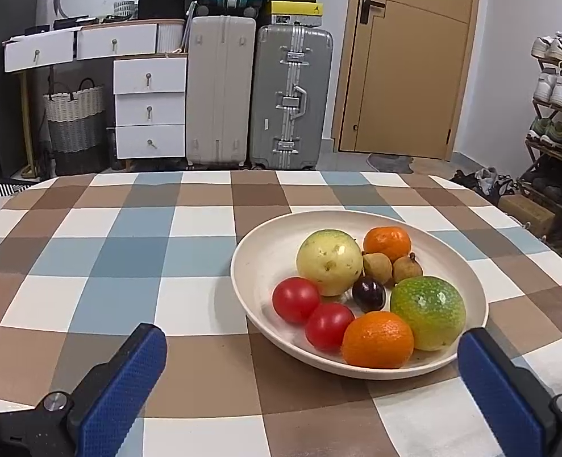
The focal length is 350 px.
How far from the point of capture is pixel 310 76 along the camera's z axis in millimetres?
1468

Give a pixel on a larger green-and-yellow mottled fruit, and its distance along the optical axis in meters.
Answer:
(427,305), 0.193 meters

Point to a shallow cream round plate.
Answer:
[469,285]

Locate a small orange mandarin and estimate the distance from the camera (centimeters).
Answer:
(387, 242), 28.2 centimeters

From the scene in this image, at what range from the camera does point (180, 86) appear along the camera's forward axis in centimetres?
142.9

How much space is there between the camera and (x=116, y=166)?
5.399ft

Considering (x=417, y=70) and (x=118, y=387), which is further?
(x=417, y=70)

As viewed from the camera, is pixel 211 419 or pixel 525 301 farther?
pixel 525 301

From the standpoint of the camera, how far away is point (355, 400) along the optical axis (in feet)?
0.603

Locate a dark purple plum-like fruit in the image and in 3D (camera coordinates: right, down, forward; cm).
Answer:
[369, 293], at (6.2, 4.6, 23.8)

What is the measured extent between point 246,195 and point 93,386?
14.11 inches

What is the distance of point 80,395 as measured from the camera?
0.224ft

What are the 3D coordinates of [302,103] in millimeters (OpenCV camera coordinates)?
(92, -566, 1522)

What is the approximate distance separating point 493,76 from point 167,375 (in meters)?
2.486

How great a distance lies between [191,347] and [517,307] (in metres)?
0.275

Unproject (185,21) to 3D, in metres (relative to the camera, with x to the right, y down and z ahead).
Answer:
(-0.451, -0.927, 1.347)

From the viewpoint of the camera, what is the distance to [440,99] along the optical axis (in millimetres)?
2128

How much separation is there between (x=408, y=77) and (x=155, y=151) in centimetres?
162.0

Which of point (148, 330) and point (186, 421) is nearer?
point (148, 330)

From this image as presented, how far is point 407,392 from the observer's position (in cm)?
18.8

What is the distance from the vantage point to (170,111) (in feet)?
4.883

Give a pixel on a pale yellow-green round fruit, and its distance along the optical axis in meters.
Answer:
[329,262], 0.234 meters
